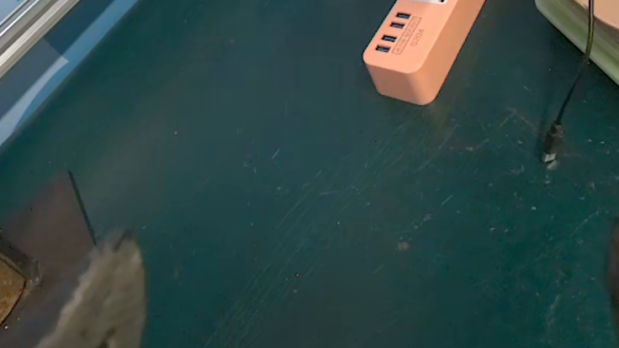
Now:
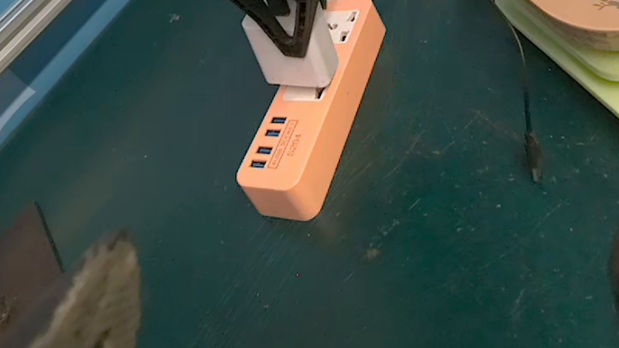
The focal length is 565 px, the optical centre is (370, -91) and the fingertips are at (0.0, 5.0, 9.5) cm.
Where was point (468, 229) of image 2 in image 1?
[501, 229]
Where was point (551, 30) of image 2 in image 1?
[594, 32]
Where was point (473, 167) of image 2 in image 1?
[508, 167]
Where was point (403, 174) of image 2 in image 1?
[435, 169]
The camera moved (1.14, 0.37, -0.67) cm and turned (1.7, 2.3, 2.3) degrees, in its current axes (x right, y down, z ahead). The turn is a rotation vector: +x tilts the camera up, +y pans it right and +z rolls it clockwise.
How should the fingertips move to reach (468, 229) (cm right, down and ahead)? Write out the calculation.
Same point in image 1: (501, 229)
Lens distortion: small
With the camera's turn undone = (501, 229) rotated by (-1.7, -2.3, -2.3) degrees = (492, 243)
Parallax in x = 492 - 468 = 24 px
Pixels from centre = 492 - 370 = 122 px
Depth = (focal length * move right - pixels from centre * move ahead) / parallax = (565 * 1.14 - 122 * (-0.67)) / 24 = (644.1 - (-81.74)) / 24 = 725.84 / 24 = 30.2 cm
Right of the camera ~ 5.2 cm
Down from the camera ~ 15.9 cm
Offset = (right, down, depth) - fingertips = (5.2, 15.9, 30.2) - (0.0, 5.0, 9.5) = (5.2, 10.9, 20.7) cm
Between the fingers? no
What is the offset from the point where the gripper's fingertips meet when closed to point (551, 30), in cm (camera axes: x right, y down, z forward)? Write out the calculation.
Same point in image 1: (594, 32)
Lens distortion: small
With the camera's turn undone = (594, 32) rotated by (-1.7, -2.3, -2.3) degrees = (575, 39)
Parallax in x = 575 - 551 = 24 px
Pixels from centre = 575 - 370 = 205 px
Depth = (focal length * move right - pixels from centre * move ahead) / parallax = (565 * 1.14 - 205 * (-0.67)) / 24 = (644.1 - (-137.35)) / 24 = 781.45 / 24 = 32.6 cm
Right of the camera ~ 10.4 cm
Down from the camera ~ 6.5 cm
Offset = (right, down, depth) - fingertips = (10.4, 6.5, 32.6) - (0.0, 5.0, 9.5) = (10.4, 1.5, 23.1) cm
Between the fingers? no
